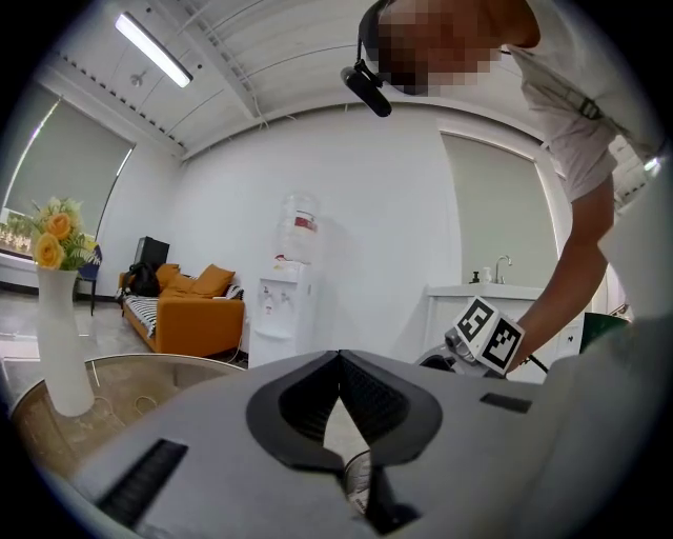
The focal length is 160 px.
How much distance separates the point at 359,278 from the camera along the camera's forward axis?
3.531 feet

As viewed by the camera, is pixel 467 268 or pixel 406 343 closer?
pixel 406 343

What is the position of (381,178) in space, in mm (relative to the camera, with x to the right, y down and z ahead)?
(357, -737, 1172)

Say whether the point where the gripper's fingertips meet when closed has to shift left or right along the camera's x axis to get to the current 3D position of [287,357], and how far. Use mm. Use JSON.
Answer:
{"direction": "left", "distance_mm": 276}

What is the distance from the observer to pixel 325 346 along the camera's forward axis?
1.040 meters

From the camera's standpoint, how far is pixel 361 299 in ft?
3.443

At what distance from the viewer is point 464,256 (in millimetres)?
1060

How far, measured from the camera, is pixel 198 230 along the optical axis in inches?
61.96

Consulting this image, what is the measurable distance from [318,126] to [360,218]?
4.365 ft

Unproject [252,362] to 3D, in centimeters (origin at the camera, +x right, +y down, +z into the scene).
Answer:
(-50.4, 56.2, 80.2)

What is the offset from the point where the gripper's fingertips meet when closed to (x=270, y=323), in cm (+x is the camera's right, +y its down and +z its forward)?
(-38.7, 26.1, 72.9)

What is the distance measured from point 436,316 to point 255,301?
3.496 ft

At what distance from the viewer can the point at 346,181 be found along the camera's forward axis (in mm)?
1231

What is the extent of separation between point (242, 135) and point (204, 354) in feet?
9.343

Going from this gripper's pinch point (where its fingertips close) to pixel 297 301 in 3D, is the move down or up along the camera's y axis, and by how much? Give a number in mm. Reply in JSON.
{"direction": "down", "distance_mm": 123}

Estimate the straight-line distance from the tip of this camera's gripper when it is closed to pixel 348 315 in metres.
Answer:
0.977

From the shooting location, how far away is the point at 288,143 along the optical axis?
1.482 meters

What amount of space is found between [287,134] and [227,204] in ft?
3.608

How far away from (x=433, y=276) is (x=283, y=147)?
195.8 cm

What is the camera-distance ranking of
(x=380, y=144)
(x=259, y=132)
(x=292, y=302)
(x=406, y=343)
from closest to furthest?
(x=292, y=302), (x=406, y=343), (x=380, y=144), (x=259, y=132)

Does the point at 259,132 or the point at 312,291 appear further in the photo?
the point at 259,132

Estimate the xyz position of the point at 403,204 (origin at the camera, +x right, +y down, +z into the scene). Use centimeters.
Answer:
(49.5, -48.1, 109.9)

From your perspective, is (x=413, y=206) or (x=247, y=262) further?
(x=247, y=262)

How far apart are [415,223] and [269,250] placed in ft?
3.822

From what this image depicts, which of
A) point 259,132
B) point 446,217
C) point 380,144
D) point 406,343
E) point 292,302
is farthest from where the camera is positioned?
point 259,132

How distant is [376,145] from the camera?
48.78 inches

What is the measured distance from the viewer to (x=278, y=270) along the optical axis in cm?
84.7
